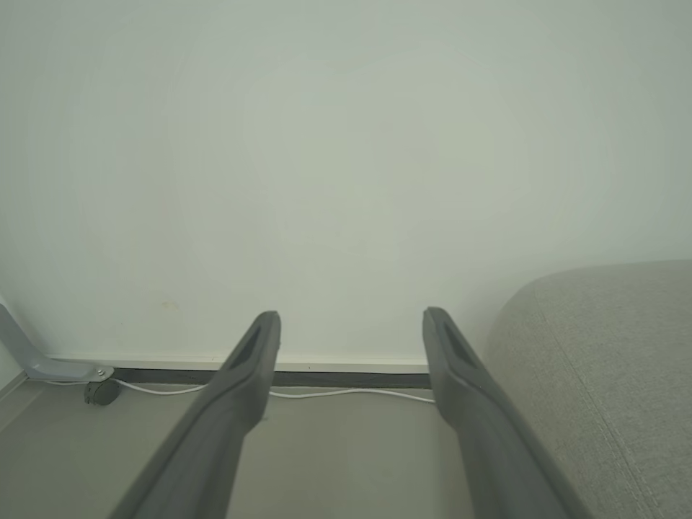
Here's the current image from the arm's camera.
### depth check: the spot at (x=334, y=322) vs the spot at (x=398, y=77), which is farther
spot at (x=334, y=322)

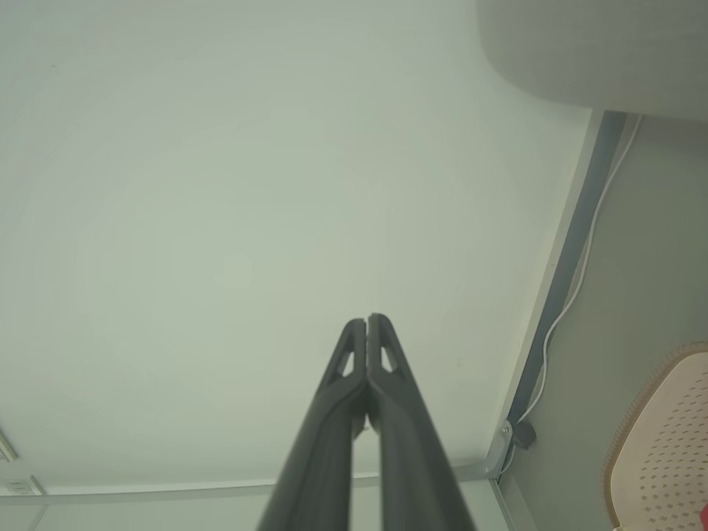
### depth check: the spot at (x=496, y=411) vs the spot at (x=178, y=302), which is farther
spot at (x=496, y=411)

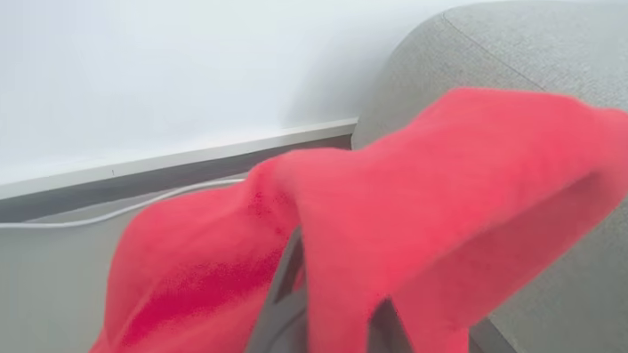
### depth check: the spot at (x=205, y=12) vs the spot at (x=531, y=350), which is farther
spot at (x=205, y=12)

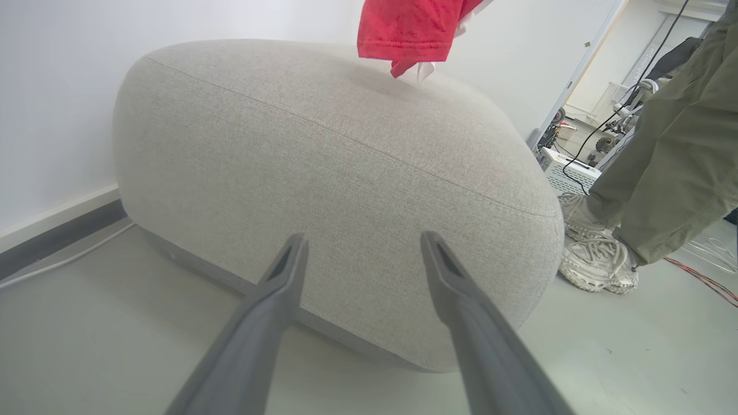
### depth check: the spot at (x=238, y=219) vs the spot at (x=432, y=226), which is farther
spot at (x=238, y=219)

